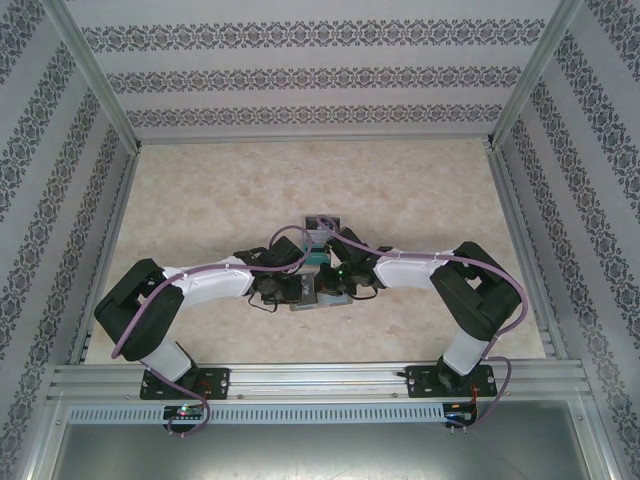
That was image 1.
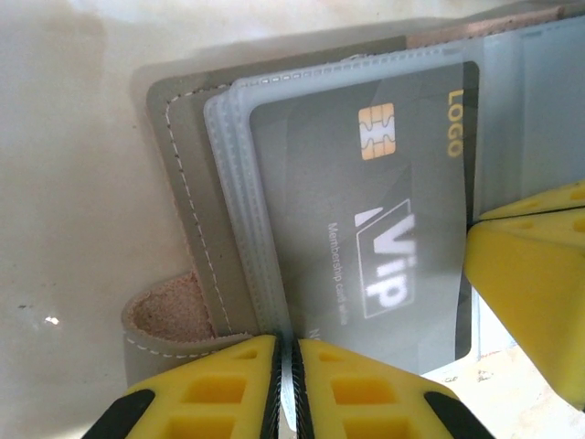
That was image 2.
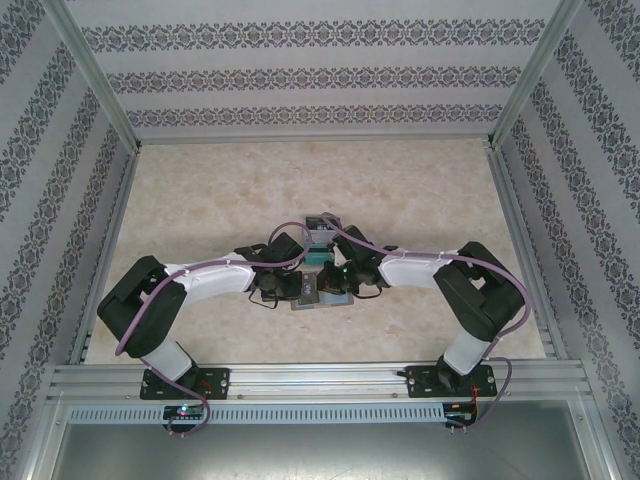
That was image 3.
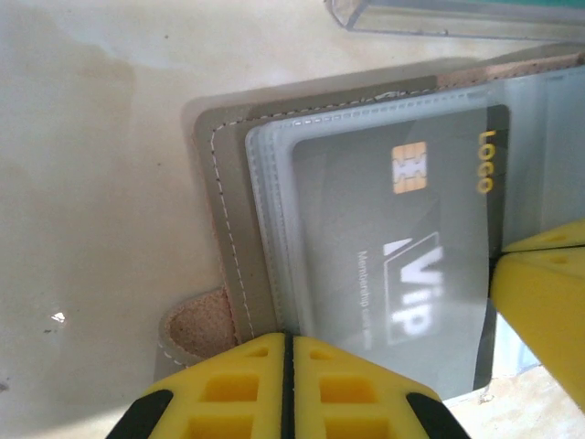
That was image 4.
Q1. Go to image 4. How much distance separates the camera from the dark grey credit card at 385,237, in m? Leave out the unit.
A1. 0.086

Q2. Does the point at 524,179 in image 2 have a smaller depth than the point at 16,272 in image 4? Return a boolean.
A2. false

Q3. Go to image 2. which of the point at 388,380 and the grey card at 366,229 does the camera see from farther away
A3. grey card at 366,229

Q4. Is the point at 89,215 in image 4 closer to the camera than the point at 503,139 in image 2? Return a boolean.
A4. true

